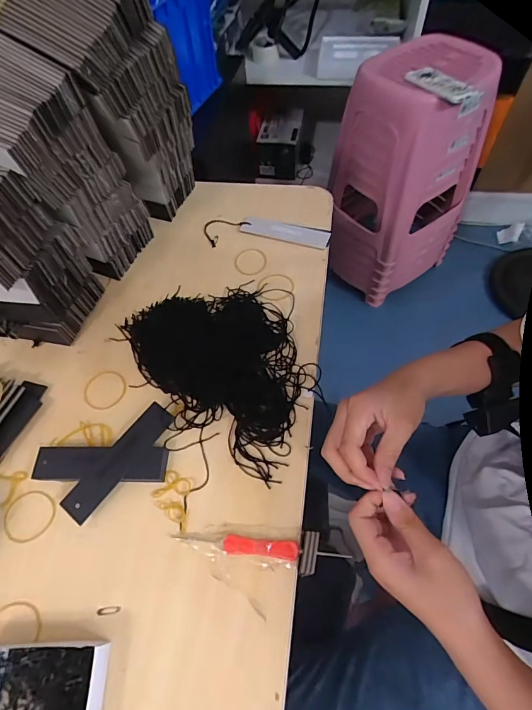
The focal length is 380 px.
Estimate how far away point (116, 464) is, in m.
0.370
